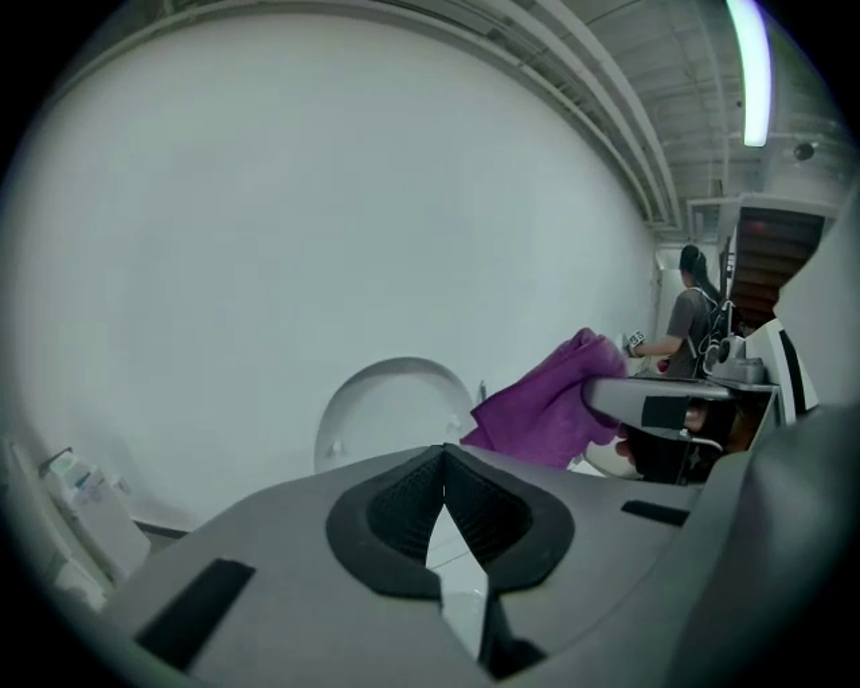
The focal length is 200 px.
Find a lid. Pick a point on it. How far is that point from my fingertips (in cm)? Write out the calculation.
Where the fingertips would meet: at (452, 437), depth ≈ 11.0 cm
Lid: at (383, 411), depth ≈ 39.9 cm
Forward = object depth - fingertip depth = 39.9 - 11.0 = 28.9 cm
Right of the fingertips ≈ -12.0 cm
Down from the fingertips ≈ 8.7 cm
Total distance = √(forward² + right² + down²) = √(28.9² + (-12.0)² + 8.7²) = 32.5 cm
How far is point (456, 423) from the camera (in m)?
0.484
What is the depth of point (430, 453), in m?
0.096
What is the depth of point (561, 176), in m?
0.880
